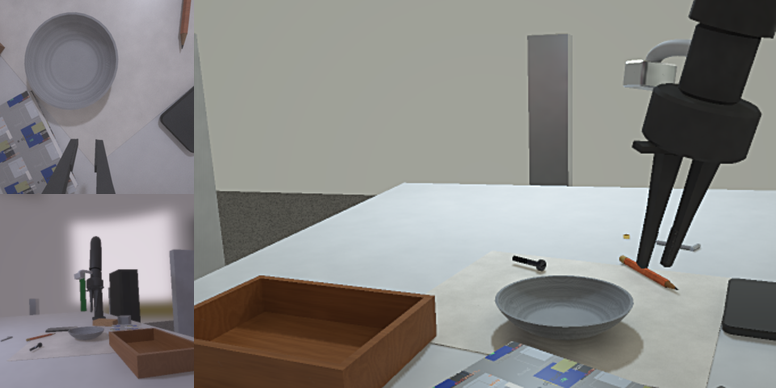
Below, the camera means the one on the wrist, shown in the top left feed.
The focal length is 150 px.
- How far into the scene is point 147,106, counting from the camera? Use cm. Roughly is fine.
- Depth: 23 cm.
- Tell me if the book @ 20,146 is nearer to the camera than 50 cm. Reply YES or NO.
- YES.
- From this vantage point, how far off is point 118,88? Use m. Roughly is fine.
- Point 118,88 sits about 0.23 m away.
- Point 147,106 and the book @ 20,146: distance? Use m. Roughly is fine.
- Looks like 0.21 m.
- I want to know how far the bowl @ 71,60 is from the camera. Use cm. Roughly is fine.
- 23 cm or so.
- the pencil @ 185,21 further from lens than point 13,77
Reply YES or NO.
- NO.
